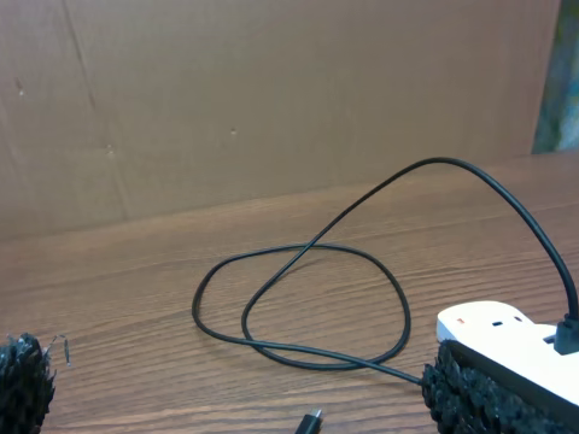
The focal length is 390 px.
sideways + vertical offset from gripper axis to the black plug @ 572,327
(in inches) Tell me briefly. Go 4.9 inches to the right and 1.2 inches down.
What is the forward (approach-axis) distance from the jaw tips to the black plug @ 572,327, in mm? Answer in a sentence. For the fingertips to be even with the black plug @ 572,327, the arm must advance 46 millimetres.
